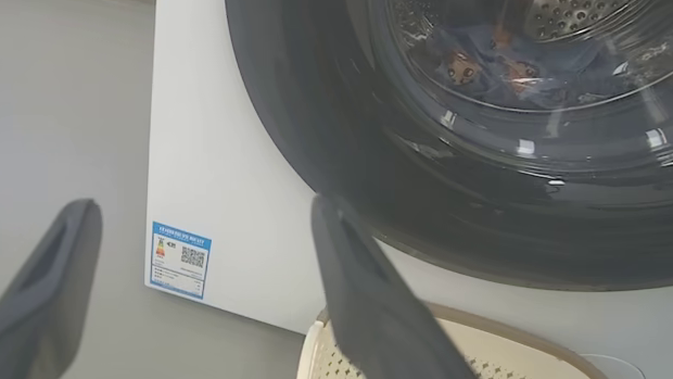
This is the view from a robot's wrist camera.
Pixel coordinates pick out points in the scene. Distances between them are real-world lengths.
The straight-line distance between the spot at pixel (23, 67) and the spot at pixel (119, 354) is 0.61 m.
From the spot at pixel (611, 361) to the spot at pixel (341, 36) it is 0.41 m.
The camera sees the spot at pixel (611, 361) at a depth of 0.57 m.
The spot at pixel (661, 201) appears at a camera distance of 0.42 m.
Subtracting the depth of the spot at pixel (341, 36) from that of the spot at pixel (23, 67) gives 0.49 m.
